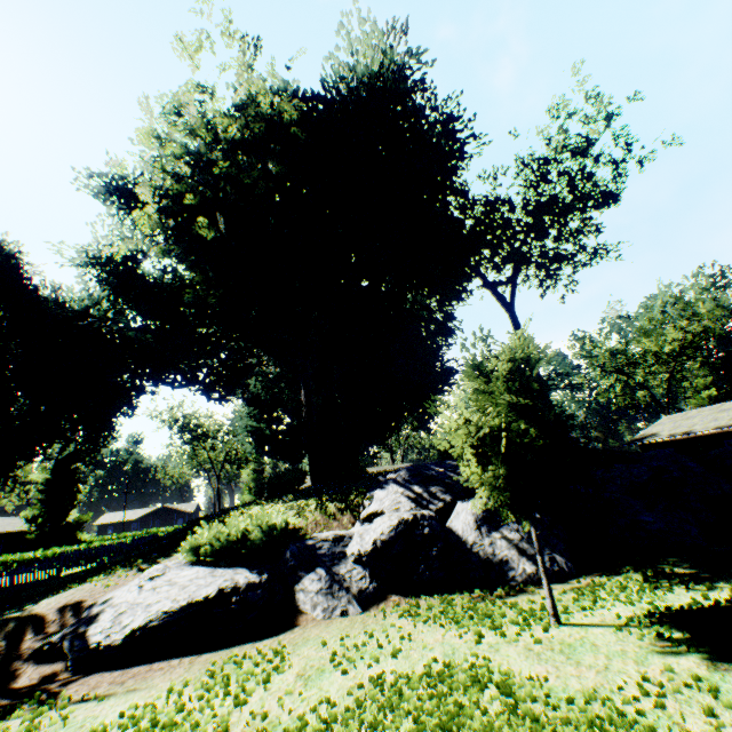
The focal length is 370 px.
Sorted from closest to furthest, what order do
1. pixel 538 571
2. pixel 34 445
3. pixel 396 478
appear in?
pixel 538 571 → pixel 396 478 → pixel 34 445

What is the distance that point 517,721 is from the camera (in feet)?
11.8

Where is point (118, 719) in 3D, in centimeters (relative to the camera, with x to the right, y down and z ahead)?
(-320, 458, 473)

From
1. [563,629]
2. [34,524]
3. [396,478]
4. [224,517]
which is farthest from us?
[34,524]

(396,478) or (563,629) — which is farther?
(396,478)

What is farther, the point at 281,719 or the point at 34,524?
the point at 34,524

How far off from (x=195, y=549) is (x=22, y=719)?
4163 millimetres

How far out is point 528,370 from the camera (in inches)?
255

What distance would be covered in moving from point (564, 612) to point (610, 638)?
1137 millimetres

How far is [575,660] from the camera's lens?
4.68 metres

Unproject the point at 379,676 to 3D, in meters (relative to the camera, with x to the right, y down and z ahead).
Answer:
(0.18, 4.14, 4.88)

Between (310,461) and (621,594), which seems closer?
(621,594)

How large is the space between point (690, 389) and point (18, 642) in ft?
291

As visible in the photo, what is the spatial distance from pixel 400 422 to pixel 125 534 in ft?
165

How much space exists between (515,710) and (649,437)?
38.1 metres

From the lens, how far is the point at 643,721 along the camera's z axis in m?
3.39

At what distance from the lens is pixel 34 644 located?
7371mm

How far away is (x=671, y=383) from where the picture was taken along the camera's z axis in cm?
7406

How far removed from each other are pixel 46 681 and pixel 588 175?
24395 mm

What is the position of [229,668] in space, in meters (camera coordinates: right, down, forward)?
(-2.18, 4.82, 5.84)

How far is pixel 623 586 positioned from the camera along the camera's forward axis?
7.07m

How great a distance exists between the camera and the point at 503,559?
850 cm

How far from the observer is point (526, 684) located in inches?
165
